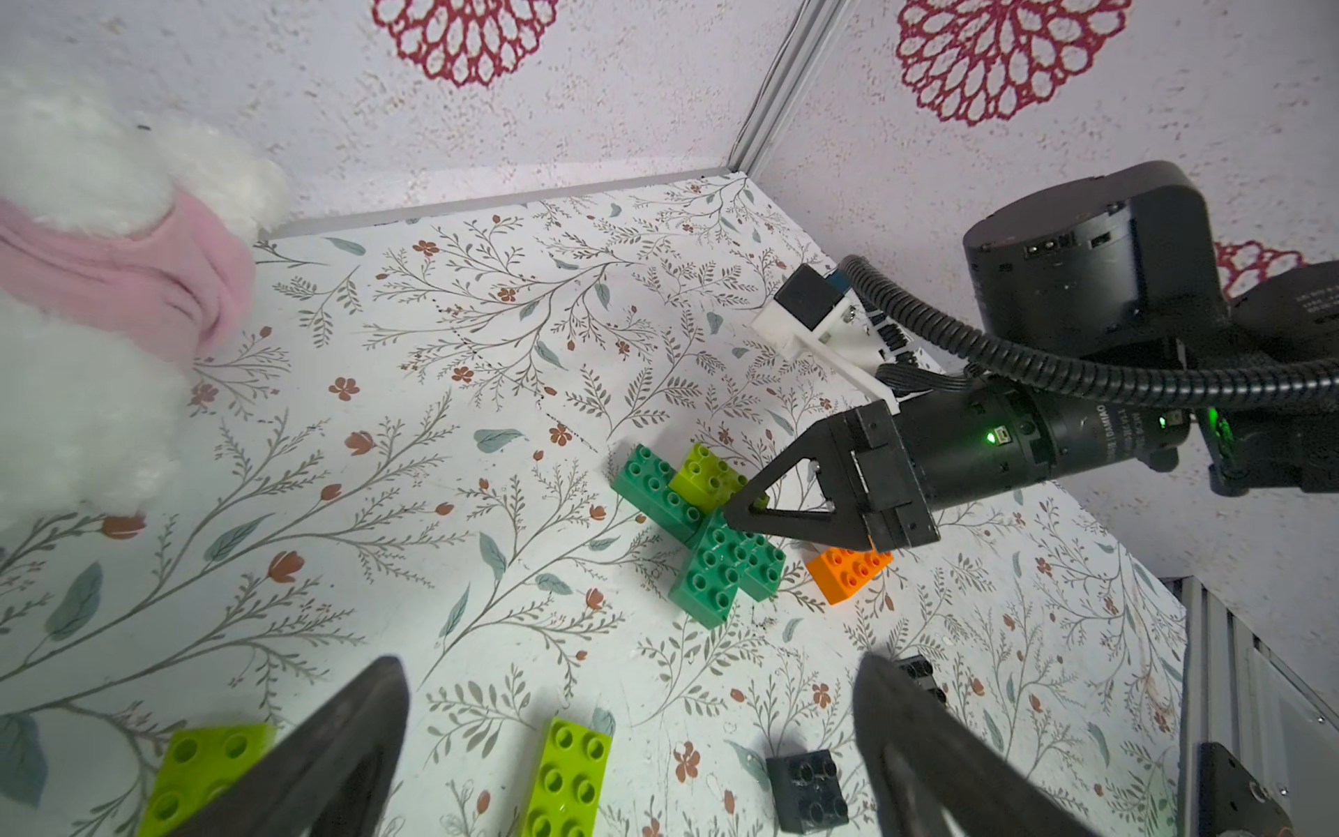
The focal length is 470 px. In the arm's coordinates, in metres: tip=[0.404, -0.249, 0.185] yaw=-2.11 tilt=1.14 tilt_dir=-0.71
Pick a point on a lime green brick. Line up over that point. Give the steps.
Lime green brick: at (569, 777)
Going straight down, the gripper lands at: (513, 745)
Error right in the image ≈ 0.025 m
Error up in the image ≈ -0.013 m
Image right, in the arm's axes = (cos(yaw), sin(yaw)) = (cos(-2.11), sin(-2.11)) = (-0.513, -0.858)
Image up, in the arm's axes = (-sin(yaw), cos(yaw)) = (0.858, -0.513)
Move = error right * image right + error up * image up = 0.025 * (-0.513, -0.858) + (-0.013) * (0.858, -0.513) = (-0.024, -0.015) m
Goal = tip + move = (0.404, -0.249) + (-0.024, -0.015) = (0.380, -0.264) m
Length of the move = sqrt((-0.024)^2 + (-0.015)^2) = 0.028 m
Lined up before the move (within 0.02 m)? 0.028 >= 0.02, so no
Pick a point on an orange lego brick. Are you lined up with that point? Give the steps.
Orange lego brick: at (844, 570)
Going straight down, the gripper lands at: (513, 745)
Error right in the image ≈ 0.221 m
Error up in the image ≈ 0.102 m
Image right, in the arm's axes = (cos(yaw), sin(yaw)) = (cos(-2.11), sin(-2.11)) = (-0.513, -0.858)
Image up, in the arm's axes = (-sin(yaw), cos(yaw)) = (0.858, -0.513)
Move = error right * image right + error up * image up = 0.221 * (-0.513, -0.858) + 0.102 * (0.858, -0.513) = (-0.026, -0.242) m
Goal = tip + move = (0.404, -0.249) + (-0.026, -0.242) = (0.378, -0.491) m
Length of the move = sqrt((-0.026)^2 + (-0.242)^2) = 0.243 m
Lined up (within 0.02 m)? 0.243 >= 0.02, so no
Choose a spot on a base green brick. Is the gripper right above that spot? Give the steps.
Base green brick: at (644, 478)
Going straight down, the gripper lands at: (513, 745)
Error right in the image ≈ 0.063 m
Error up in the image ≈ 0.144 m
Image right, in the arm's axes = (cos(yaw), sin(yaw)) = (cos(-2.11), sin(-2.11)) = (-0.513, -0.858)
Image up, in the arm's axes = (-sin(yaw), cos(yaw)) = (0.858, -0.513)
Move = error right * image right + error up * image up = 0.063 * (-0.513, -0.858) + 0.144 * (0.858, -0.513) = (0.091, -0.128) m
Goal = tip + move = (0.404, -0.249) + (0.091, -0.128) = (0.495, -0.377) m
Length of the move = sqrt(0.091^2 + (-0.128)^2) = 0.157 m
Lined up (within 0.02 m)? 0.157 >= 0.02, so no
